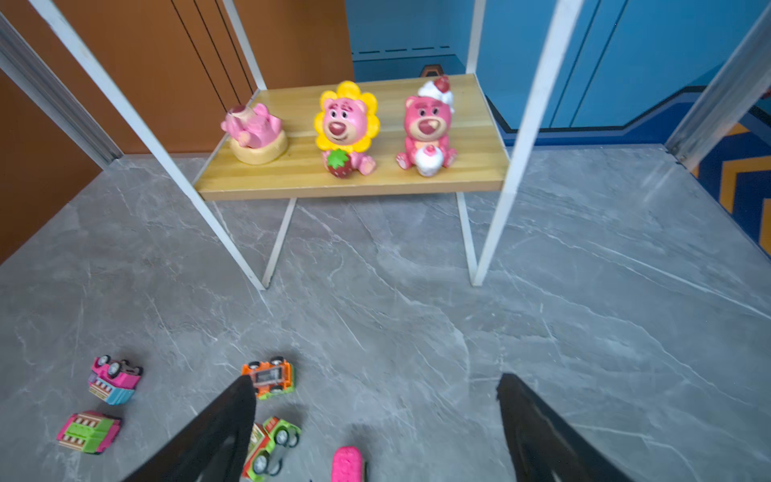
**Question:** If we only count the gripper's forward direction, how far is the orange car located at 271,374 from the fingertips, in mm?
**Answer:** Around 126 millimetres to go.

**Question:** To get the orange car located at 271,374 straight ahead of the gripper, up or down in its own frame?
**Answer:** In the tool frame, the vertical direction toward the orange car located at 271,374 is down.

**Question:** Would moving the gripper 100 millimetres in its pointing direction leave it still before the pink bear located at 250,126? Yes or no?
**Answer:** Yes

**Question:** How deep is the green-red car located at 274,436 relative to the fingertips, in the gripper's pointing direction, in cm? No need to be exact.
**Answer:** 8 centimetres from the fingertips.

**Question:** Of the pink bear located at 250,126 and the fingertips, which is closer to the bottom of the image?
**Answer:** The fingertips are closer to the bottom edge than the pink bear located at 250,126.

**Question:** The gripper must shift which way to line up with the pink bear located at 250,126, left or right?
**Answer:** Left, no doubt.

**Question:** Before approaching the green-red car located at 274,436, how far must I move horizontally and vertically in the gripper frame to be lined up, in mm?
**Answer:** Move the gripper 90 millimetres to the left and 176 millimetres down.

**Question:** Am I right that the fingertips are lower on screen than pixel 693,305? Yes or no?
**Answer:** Yes.

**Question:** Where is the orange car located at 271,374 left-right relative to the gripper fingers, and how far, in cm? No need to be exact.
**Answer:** 10 centimetres to the left.

